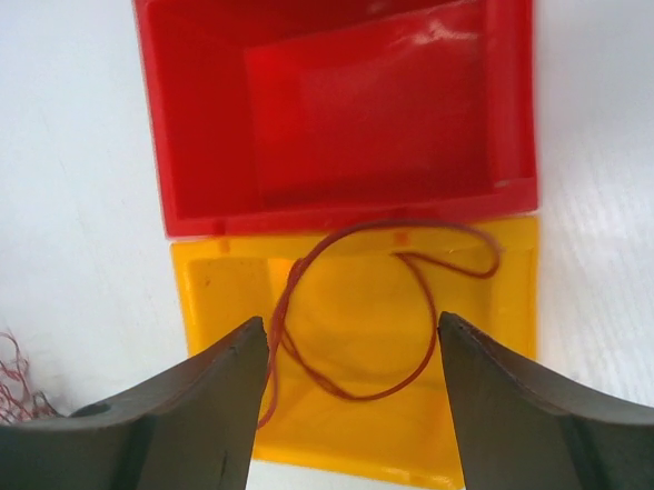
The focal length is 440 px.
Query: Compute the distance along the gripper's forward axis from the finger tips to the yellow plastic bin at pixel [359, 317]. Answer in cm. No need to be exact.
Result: 7 cm
